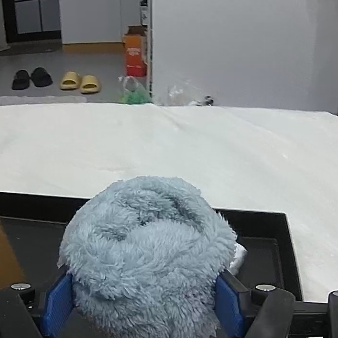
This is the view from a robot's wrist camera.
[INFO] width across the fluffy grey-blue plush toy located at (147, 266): 0.073 meters
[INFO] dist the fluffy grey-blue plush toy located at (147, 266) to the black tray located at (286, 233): 0.200 meters
